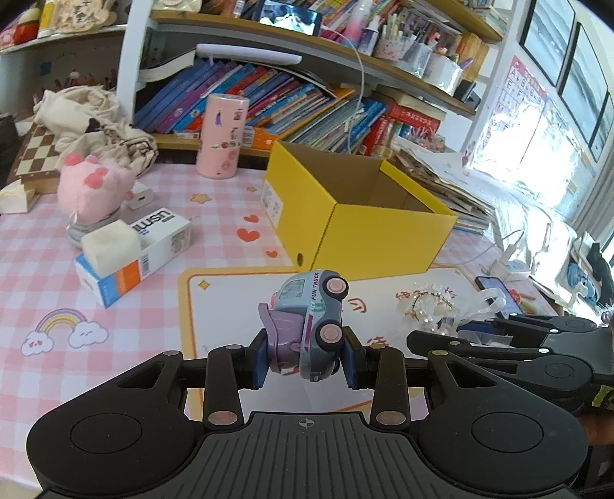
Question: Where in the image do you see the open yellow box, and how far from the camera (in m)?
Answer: (368, 227), 0.335 m

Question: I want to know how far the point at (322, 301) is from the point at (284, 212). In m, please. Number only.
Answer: 0.292

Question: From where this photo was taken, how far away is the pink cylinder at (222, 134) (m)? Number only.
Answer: 0.484

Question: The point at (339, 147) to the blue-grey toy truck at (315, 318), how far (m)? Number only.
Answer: 0.732

